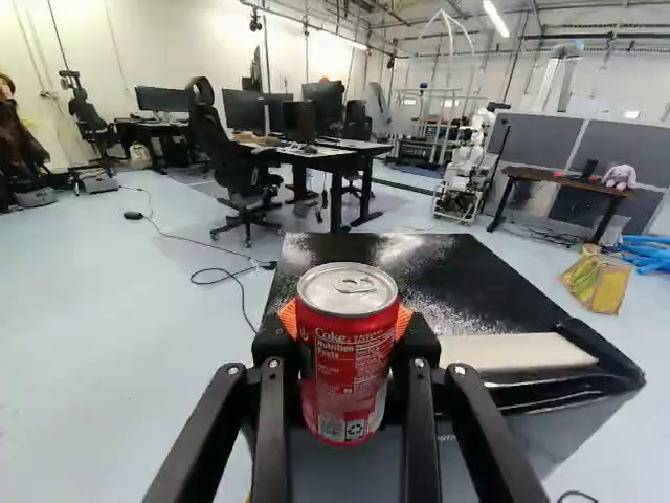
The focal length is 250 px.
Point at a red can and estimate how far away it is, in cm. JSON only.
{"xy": [348, 363], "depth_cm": 12.9}
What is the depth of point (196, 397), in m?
1.021
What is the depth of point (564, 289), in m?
1.914
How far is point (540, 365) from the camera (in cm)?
30.5
